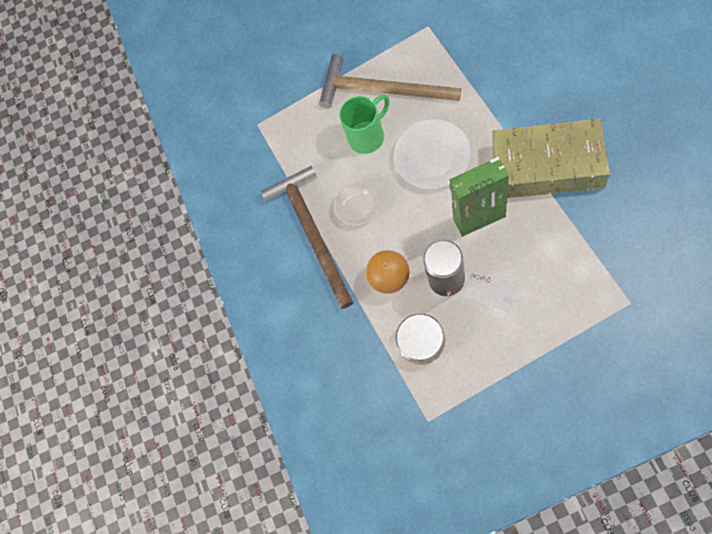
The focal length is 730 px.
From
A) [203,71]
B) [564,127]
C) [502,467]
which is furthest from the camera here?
[203,71]

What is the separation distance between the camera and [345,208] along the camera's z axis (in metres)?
1.393

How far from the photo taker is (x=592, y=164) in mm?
1278

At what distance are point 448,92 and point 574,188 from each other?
0.303m

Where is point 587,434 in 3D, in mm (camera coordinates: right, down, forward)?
(379, 274, 1200)

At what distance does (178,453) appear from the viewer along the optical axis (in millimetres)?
2191

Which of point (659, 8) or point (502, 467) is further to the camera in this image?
point (659, 8)

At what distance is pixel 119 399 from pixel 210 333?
13.66 inches

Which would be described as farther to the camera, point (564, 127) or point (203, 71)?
point (203, 71)

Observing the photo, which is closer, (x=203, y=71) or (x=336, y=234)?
(x=336, y=234)

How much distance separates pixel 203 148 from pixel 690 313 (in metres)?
0.965

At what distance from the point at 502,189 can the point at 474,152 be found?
0.198 metres

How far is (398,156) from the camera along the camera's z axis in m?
1.395

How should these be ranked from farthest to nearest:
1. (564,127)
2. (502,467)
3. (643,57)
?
(643,57) → (564,127) → (502,467)

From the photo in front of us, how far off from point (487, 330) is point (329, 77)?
1.950 ft

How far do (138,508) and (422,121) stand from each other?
1462 millimetres

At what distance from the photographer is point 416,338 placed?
1261mm

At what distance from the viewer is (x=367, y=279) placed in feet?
4.261

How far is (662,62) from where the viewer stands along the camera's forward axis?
138.2 cm

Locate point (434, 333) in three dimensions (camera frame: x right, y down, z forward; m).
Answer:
(0.135, 0.114, 1.258)

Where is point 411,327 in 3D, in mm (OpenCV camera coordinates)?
(95, 105, 1268)

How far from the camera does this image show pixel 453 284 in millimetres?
1244

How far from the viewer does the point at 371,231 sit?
1.374 metres
